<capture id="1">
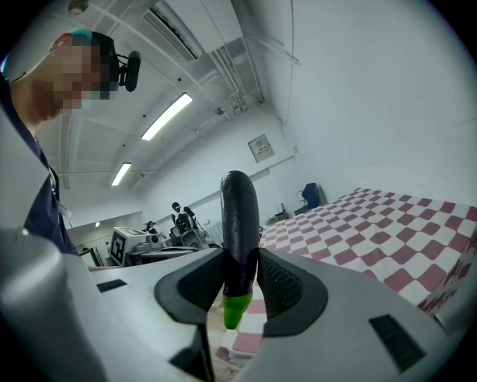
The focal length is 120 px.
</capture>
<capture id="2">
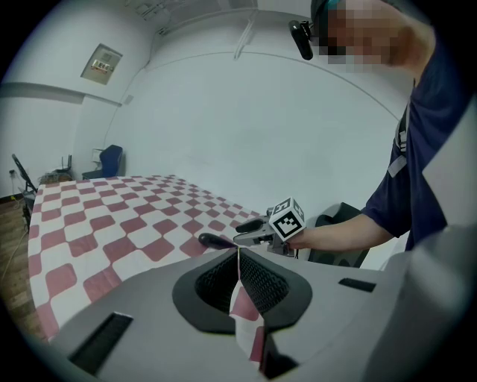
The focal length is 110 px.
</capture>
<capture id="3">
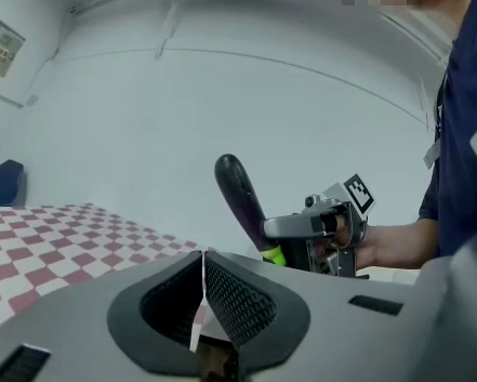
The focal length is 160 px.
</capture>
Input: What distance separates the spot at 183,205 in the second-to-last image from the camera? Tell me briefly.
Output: The camera is 0.57 m from the spot at 183,205 in the second-to-last image.
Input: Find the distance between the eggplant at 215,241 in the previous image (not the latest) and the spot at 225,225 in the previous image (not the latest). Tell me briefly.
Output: roughly 0.18 m
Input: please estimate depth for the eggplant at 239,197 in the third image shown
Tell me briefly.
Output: The depth is 0.20 m.
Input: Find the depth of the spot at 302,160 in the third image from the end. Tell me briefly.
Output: It's 2.28 m away.
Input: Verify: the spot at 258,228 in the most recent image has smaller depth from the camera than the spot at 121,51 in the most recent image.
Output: yes
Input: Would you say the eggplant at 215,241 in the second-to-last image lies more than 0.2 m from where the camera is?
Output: yes
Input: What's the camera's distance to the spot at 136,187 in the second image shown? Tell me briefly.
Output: Approximately 0.52 m.
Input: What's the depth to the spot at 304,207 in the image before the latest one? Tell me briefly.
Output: About 0.76 m from the camera.
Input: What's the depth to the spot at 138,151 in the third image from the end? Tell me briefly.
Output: Maybe 2.51 m.
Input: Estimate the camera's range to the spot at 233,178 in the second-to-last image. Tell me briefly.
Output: About 0.87 m from the camera.
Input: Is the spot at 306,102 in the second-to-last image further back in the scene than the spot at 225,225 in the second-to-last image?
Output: yes
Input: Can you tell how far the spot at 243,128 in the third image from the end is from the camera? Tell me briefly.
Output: Roughly 2.71 m.
